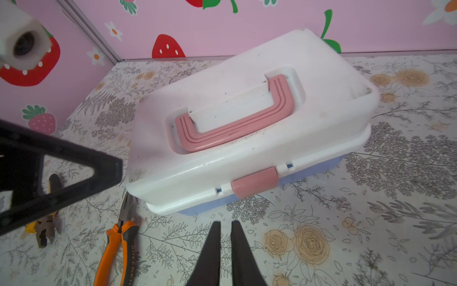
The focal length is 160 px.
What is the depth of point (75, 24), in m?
0.544
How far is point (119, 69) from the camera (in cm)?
60.0
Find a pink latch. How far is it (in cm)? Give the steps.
Position in the image: (262, 181)
Opposite edges: (233, 191), (277, 175)
Size in the image = √((277 - 233)² + (191 - 175)²) = 47 px
Actual size ≈ 4.8 cm
Distance from the camera = focal length × actual size / size in the image = 160 × 4.8 / 47 = 16.3 cm
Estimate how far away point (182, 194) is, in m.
0.173
